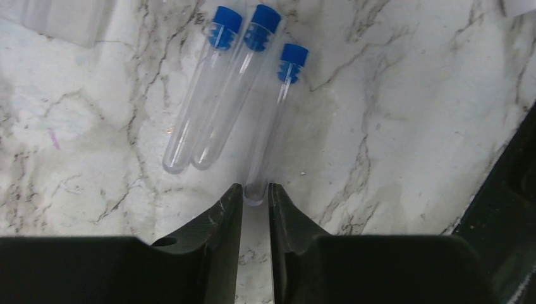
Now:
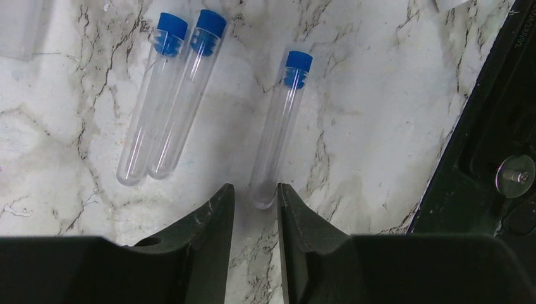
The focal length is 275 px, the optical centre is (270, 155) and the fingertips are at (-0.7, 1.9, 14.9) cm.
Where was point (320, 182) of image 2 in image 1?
[358, 186]
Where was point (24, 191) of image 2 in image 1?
[78, 170]
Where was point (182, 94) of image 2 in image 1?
[230, 88]
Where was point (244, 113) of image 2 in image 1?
[289, 110]
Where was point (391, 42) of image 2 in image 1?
[448, 46]
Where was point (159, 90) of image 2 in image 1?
[209, 83]
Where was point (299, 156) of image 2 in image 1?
[340, 159]
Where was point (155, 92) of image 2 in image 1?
[204, 84]
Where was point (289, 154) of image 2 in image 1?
[331, 156]
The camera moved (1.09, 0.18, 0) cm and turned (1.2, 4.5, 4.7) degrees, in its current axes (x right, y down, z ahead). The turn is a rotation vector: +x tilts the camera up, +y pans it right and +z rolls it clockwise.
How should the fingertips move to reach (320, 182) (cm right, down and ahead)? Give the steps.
In image 1: (358, 186)
Lens distortion: small, but the shift is too small to rely on once the turn is undone
Depth: about 16.2 cm
Right of the camera = (x - centre x) * depth / focal length = (320 - 270) * 16.2 / 275 = 2.9 cm
Down from the camera = (y - centre y) * depth / focal length = (182 - 155) * 16.2 / 275 = 1.6 cm
From the fingertips = (right, down, depth) - fingertips = (2.9, 1.6, 16.2) - (-0.7, 1.9, 14.9) = (3.6, -0.3, 1.3) cm
Between the fingers? maybe
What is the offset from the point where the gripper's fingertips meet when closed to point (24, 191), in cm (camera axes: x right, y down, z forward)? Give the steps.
In image 1: (78, 170)
Lens distortion: small
Corrected for the turn = (78, 170) rotated by (-1.2, -4.5, -4.7) degrees = (46, 194)
Parallax in x = 46 - 24 = 22 px
Pixels from centre = 46 - 270 = -224 px
Depth = (focal length * move right - pixels from centre * move ahead) / parallax = (275 * 1.09 - (-224) * 0) / 22 = (299.75 - 0) / 22 = 299.75 / 22 = 13.6 cm
Right of the camera = (x - centre x) * depth / focal length = (24 - 270) * 13.6 / 275 = -12.2 cm
Down from the camera = (y - centre y) * depth / focal length = (191 - 155) * 13.6 / 275 = 1.8 cm
From the fingertips = (right, down, depth) - fingertips = (-12.2, 1.8, 13.6) - (-0.7, 1.9, 14.9) = (-11.5, -0.1, -1.3) cm
Between the fingers? no
